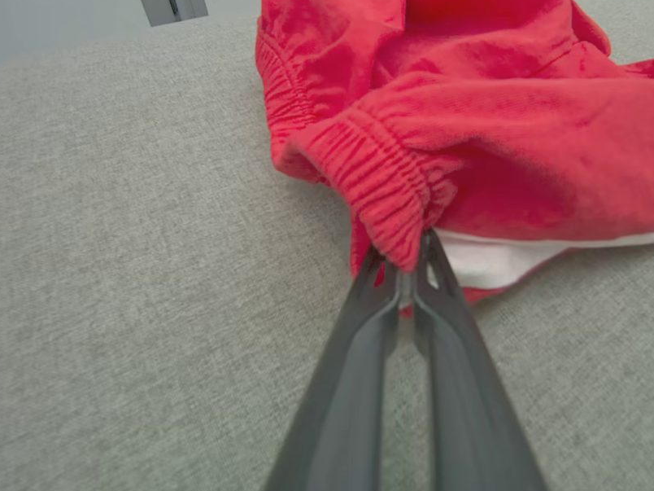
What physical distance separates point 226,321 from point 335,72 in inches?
3.71

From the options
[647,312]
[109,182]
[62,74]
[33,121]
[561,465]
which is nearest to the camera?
[561,465]

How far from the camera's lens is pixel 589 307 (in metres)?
0.124

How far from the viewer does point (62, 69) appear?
249mm

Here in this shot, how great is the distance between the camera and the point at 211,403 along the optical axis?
117 mm

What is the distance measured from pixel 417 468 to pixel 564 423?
4.4 centimetres

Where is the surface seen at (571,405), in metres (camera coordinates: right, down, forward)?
(0.071, 0.047, 0.109)

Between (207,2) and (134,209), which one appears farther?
(207,2)

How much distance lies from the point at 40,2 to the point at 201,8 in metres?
0.184

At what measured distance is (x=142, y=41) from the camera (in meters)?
0.276

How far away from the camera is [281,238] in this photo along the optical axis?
148 millimetres

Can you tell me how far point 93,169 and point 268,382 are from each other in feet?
0.400

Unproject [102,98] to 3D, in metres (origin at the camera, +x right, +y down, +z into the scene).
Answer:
(-0.114, -0.076, 0.216)

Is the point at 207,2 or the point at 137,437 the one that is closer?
the point at 137,437

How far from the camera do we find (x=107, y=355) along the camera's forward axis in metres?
0.127

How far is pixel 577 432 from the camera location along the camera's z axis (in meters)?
0.105

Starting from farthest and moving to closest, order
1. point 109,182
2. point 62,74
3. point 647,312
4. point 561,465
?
point 62,74 > point 109,182 > point 647,312 > point 561,465

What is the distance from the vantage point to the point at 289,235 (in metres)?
0.149

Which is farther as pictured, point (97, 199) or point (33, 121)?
point (33, 121)

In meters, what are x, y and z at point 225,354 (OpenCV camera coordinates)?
(-0.029, 0.032, 0.125)

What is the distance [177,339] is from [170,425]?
0.024m

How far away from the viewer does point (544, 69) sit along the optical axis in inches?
5.90

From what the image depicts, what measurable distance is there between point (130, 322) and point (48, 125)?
128 mm
